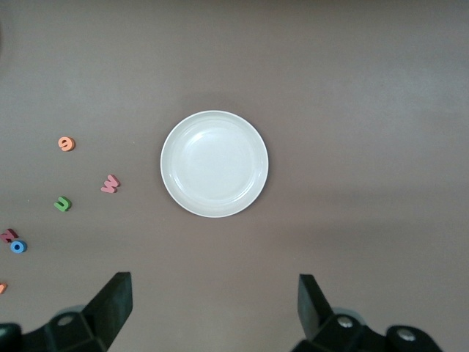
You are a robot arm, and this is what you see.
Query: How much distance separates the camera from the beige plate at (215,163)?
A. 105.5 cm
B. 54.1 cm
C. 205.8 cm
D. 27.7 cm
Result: B.
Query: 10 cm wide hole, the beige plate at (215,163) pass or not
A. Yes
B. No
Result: B.
